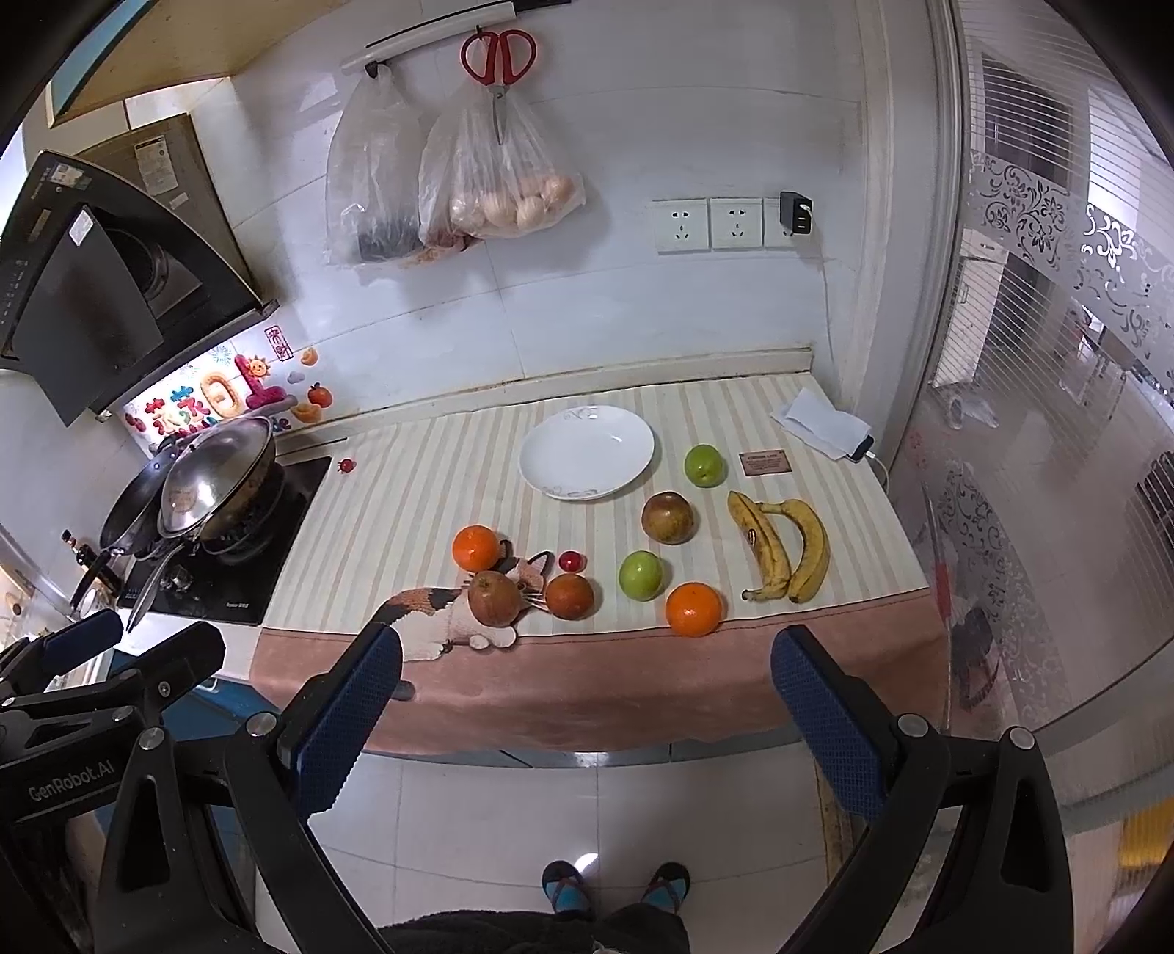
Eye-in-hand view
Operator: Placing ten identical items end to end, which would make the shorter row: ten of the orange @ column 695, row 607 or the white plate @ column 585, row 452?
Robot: the orange
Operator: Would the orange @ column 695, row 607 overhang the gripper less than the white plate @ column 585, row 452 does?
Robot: yes
